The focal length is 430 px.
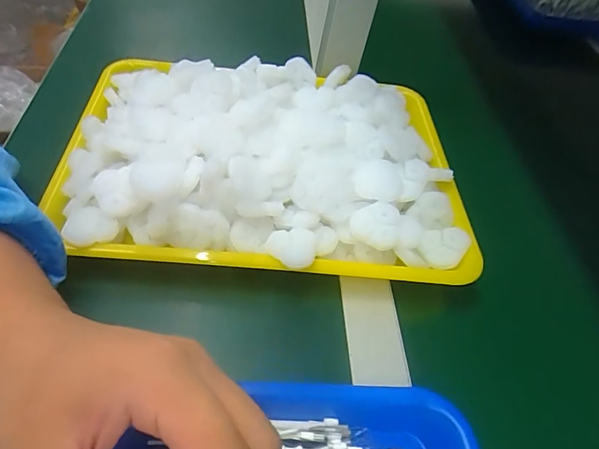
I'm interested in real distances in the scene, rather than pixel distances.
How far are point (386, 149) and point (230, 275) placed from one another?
6.50 inches

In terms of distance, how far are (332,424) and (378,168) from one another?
0.195m

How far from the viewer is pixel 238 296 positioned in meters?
0.312

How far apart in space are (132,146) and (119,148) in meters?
0.012

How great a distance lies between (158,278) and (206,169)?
0.293 feet

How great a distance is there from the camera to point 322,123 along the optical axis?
365 mm

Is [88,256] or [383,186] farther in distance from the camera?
[383,186]

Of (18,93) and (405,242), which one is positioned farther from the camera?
(18,93)

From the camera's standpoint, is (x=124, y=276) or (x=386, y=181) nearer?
(x=124, y=276)

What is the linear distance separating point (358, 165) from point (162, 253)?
0.167 meters

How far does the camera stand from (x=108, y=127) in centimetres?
34.6

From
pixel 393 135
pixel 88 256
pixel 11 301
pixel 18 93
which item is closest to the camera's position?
pixel 11 301

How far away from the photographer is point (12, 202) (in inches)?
9.18

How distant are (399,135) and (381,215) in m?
0.097

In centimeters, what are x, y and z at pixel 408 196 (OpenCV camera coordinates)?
(8.8, -2.3, 35.9)

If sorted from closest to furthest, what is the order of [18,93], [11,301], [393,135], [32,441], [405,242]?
[32,441]
[11,301]
[405,242]
[393,135]
[18,93]

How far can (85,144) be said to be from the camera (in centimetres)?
34.3

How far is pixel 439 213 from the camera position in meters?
0.362

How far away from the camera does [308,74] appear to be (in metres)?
0.436

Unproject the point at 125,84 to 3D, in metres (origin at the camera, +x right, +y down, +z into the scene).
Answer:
(-0.167, -0.134, 0.397)

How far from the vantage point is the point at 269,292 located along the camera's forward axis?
0.318 m

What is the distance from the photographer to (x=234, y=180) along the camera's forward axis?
0.327 m

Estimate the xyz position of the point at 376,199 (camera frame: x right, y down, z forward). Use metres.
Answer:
(0.058, -0.019, 0.335)
